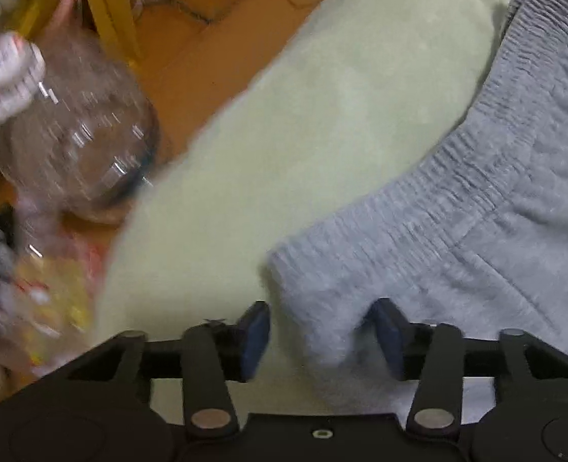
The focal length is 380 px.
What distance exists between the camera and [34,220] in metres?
0.596

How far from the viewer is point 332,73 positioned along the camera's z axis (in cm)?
21.9

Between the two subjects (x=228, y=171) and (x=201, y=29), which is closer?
(x=228, y=171)

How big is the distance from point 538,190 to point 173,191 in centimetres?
21.7

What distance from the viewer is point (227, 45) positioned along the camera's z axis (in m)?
0.762

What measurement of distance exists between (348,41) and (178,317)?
20.0cm

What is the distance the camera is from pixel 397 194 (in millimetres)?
188

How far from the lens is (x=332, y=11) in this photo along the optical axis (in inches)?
10.02

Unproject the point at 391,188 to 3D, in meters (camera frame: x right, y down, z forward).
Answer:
(0.056, -0.022, 0.190)

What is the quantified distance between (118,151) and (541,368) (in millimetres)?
586

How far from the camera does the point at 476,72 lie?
0.726ft

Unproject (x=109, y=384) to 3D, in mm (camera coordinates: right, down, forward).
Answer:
(-38, 32, 70)

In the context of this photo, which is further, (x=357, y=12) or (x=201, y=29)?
(x=201, y=29)

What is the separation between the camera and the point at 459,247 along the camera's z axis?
0.182 m

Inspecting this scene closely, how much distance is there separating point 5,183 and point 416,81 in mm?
870

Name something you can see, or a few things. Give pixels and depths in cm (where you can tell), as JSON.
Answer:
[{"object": "grey sweatpants", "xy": [557, 197], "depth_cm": 18.7}, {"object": "pale green blanket", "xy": [329, 116], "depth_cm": 21.1}, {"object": "wooden floor", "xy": [207, 39], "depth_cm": 76.5}, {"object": "clear plastic jug", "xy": [70, 136]}]

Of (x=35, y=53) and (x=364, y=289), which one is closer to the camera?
(x=364, y=289)

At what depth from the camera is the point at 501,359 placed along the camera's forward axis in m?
0.079
